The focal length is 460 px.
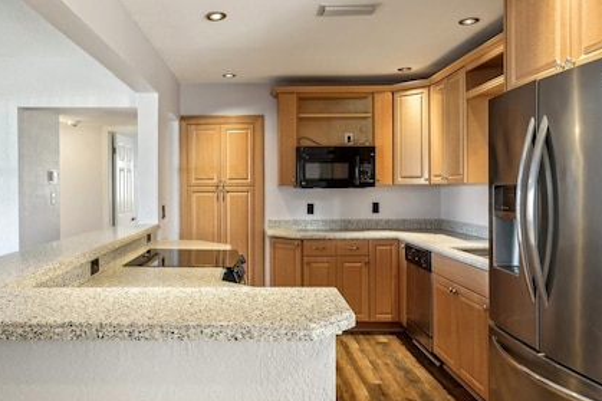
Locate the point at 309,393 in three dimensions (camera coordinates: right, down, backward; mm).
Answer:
(15, 457, -1104)

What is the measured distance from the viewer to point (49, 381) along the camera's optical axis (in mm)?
1029

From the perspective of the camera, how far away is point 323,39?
3.26 metres

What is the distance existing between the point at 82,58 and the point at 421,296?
334 centimetres

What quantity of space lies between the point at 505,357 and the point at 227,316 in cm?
145

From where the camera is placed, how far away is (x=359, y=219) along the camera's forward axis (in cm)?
480

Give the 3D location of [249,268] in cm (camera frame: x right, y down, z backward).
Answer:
(-54, 69, -463)

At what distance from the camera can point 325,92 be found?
4.37 metres

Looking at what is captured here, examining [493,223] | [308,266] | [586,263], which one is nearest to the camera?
[586,263]

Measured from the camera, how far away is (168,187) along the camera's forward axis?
14.6 feet

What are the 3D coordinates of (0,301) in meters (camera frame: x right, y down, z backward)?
(-0.76, 0.26, -1.08)

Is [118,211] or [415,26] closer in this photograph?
[415,26]

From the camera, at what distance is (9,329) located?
3.00ft

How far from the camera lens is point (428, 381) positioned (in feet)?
10.4

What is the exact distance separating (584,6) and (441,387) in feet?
7.71

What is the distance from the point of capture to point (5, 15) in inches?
101

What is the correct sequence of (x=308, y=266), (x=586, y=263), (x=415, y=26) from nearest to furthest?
(x=586, y=263) → (x=415, y=26) → (x=308, y=266)

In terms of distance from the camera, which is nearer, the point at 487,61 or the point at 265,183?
the point at 487,61

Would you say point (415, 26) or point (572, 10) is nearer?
point (572, 10)

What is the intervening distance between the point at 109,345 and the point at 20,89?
3.32 m

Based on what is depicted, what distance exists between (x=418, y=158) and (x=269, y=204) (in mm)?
1505

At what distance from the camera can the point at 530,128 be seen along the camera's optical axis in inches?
69.1

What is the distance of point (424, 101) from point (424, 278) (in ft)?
5.27
